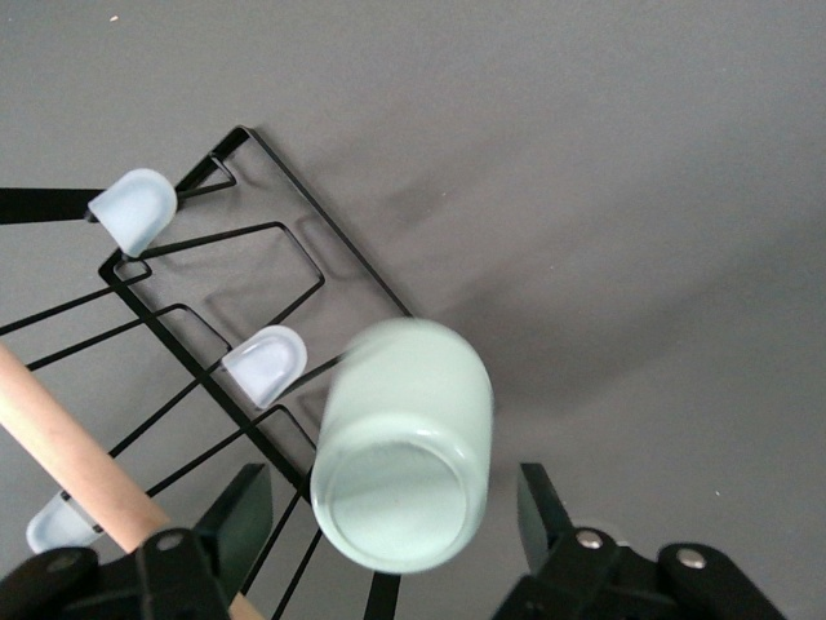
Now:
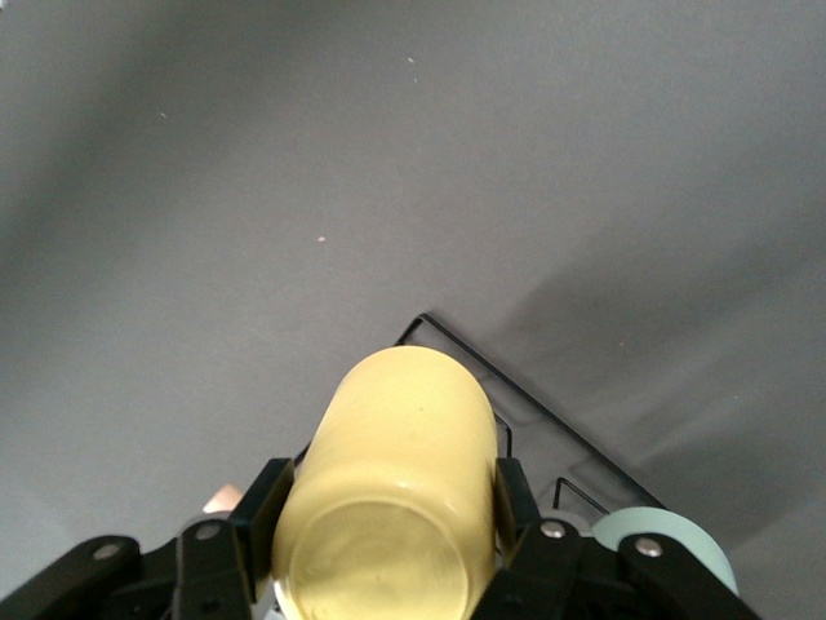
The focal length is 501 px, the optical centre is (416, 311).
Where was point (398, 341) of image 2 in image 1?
[211, 161]
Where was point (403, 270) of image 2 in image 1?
[227, 74]
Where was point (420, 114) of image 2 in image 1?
out of view
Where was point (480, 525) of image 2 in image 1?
moved
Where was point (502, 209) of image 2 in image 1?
[350, 17]
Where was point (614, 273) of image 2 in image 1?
[463, 114]
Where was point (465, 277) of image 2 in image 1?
[298, 93]
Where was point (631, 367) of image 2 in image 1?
[466, 226]
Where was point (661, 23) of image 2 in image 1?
out of view
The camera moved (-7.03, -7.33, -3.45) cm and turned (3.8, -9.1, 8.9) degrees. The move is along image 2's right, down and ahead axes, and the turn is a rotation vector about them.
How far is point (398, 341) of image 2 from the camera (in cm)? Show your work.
In image 1: (211, 161)
Lens distortion: small
Corrected for the turn = (211, 161) rotated by (-3.8, 9.1, -8.9) degrees = (284, 228)
Disparity in x = 284 − 398 = -114 px
Pixels from centre = 284 − 416 = -132 px
Depth = (focal length × move right − pixels from centre × move ahead) ÷ disparity = (501 × (-7.03) − (-132) × (-3.45)) ÷ (-114) = (-3522.03 − 455.4) ÷ (-114) = -3977.43 ÷ (-114) = 34.9 cm
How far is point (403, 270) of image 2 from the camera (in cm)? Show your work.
In image 1: (227, 74)
Lens distortion: small
Corrected for the turn = (227, 74) rotated by (-3.8, 9.1, -8.9) degrees = (288, 147)
Disparity in y = 147 − 270 = -123 px
Pixels from centre = 147 − 311 = -164 px
Depth = (focal length × move down − pixels from centre × move ahead) ÷ disparity = (501 × (-7.33) − (-164) × (-3.45)) ÷ (-123) = (-3672.33 − 565.8) ÷ (-123) = -4238.13 ÷ (-123) = 34.5 cm
